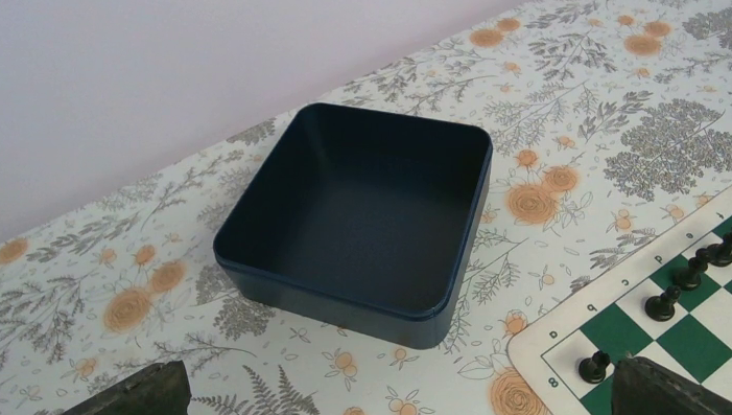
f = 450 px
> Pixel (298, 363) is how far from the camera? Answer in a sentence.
Relative to the camera, pixel (298, 363) sits at a depth of 340 mm.
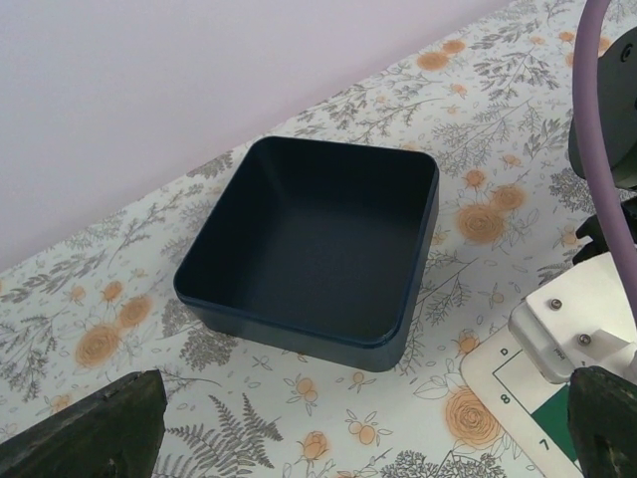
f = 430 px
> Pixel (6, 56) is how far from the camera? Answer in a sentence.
Relative to the camera, pixel (6, 56) sits at a depth of 368 mm.
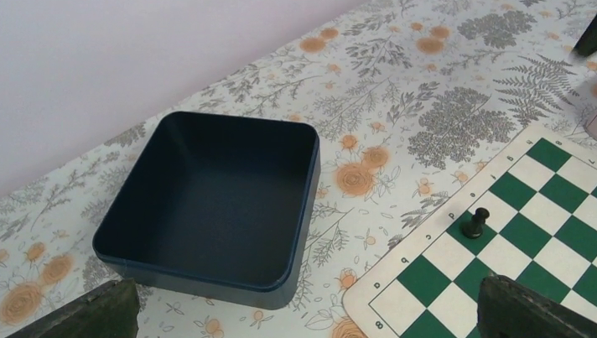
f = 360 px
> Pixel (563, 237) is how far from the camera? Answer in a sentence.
Relative to the camera, pixel (563, 237) sits at a depth of 354 mm.
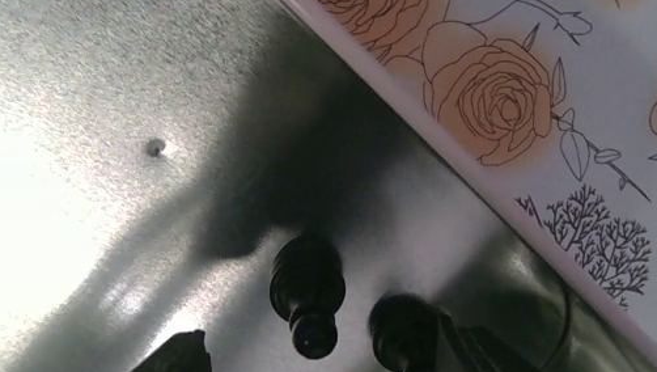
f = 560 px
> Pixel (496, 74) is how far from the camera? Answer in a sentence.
Relative to the camera, pixel (496, 74) sits at a depth of 118 mm.
